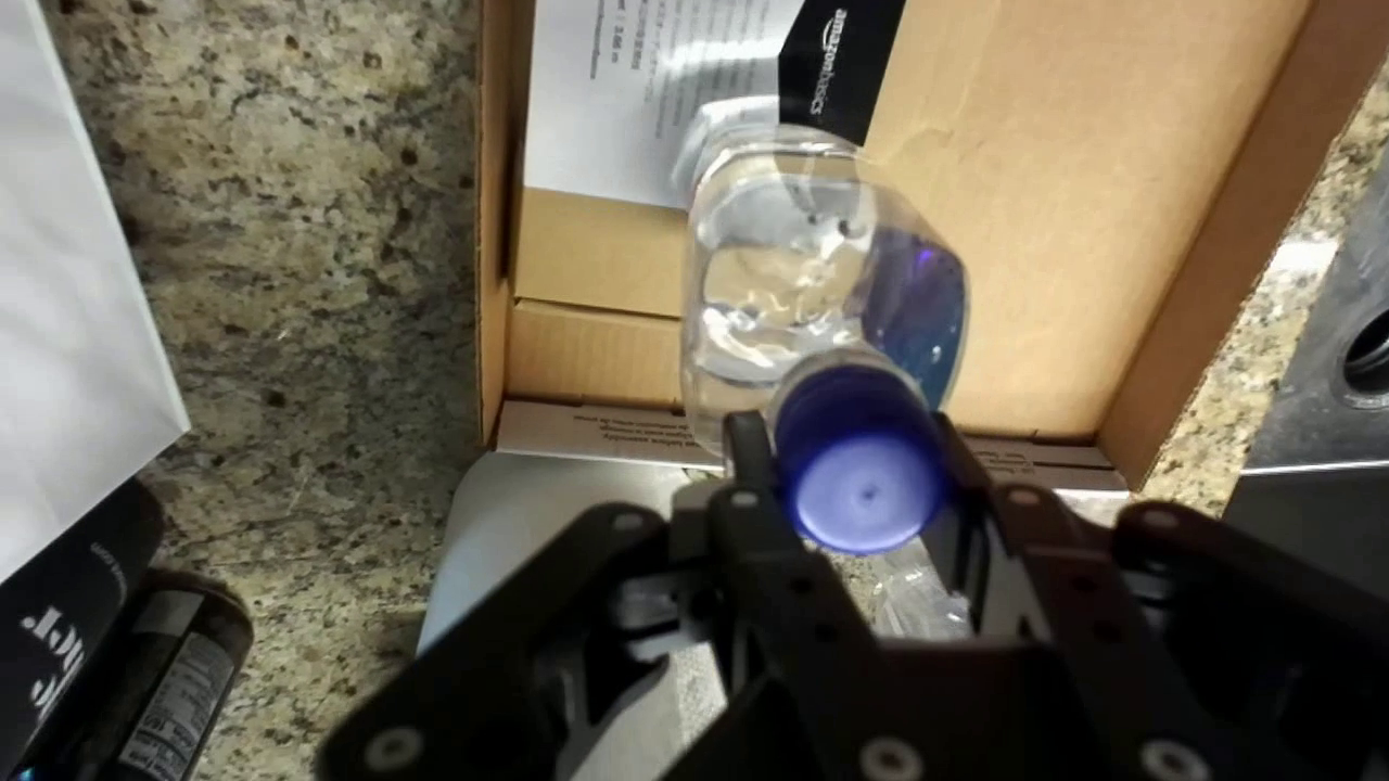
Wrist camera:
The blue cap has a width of 28 mm.
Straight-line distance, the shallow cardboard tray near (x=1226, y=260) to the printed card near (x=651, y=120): 265 mm.
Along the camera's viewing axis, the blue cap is 143 mm out.
